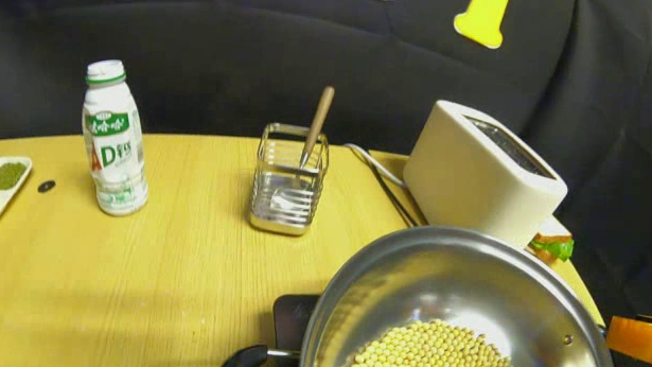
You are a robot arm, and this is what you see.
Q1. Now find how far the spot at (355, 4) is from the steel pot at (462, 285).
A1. about 56.0 cm

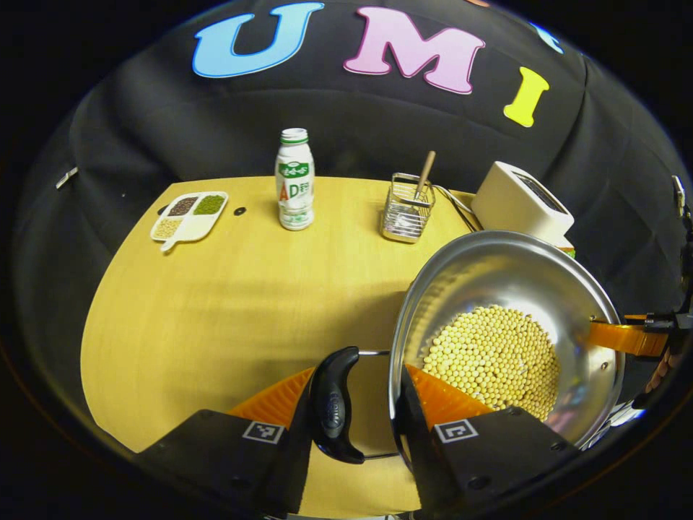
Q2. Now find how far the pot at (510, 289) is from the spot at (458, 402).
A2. about 18.9 cm

